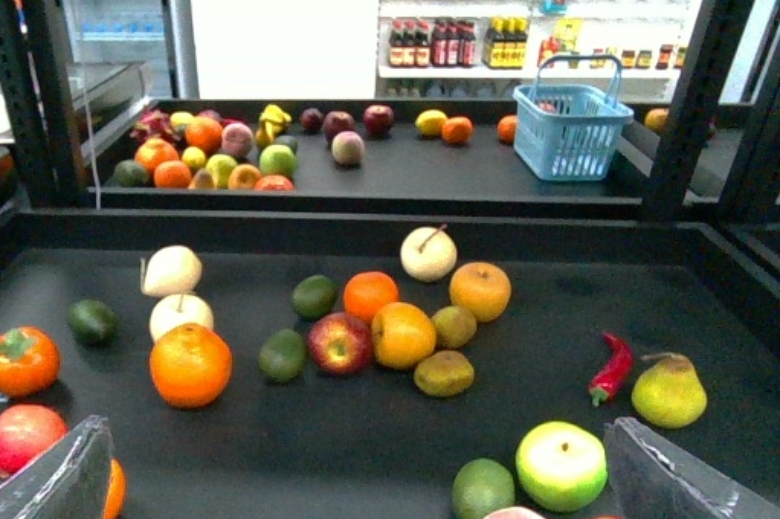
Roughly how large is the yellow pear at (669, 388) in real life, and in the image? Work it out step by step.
Actual size ≈ 8.8 cm
Opposite edges: (669, 351), (669, 429)
Apparent size = 429 - 351 = 78 px
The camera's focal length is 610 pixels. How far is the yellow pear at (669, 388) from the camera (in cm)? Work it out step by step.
Depth = focal length · actual size / apparent size = 610 · 8.8 / 78 = 68.8 cm
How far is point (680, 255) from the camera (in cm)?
101.7
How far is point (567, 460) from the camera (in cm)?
57.0
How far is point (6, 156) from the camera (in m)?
1.074
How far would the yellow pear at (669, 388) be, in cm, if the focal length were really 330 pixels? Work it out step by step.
Depth = focal length · actual size / apparent size = 330 · 8.8 / 78 = 37.2 cm
